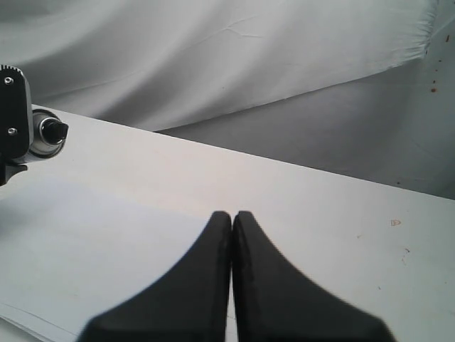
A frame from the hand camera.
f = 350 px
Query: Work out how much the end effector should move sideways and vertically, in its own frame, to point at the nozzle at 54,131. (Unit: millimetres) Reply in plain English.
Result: Aligning the claw with the nozzle at 54,131 in the gripper's own frame takes 189 millimeters to the left and 38 millimeters down.
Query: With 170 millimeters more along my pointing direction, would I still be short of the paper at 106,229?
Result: Yes
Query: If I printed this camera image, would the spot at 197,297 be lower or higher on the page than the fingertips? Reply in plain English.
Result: In the camera image, the spot at 197,297 appears lower than the fingertips.
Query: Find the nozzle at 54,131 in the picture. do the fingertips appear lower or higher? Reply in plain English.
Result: In the picture, the fingertips appear lower than the nozzle at 54,131.
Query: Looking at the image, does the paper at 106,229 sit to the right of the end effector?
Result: No
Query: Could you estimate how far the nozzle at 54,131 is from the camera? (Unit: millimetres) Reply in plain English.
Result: The distance from the camera to the nozzle at 54,131 comes out to 390 millimeters.
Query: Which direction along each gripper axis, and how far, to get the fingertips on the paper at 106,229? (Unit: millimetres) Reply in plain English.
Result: Measured from the fingertips in the end effector's frame, the paper at 106,229 lies 157 millimeters to the left, 181 millimeters down and 305 millimeters forward.
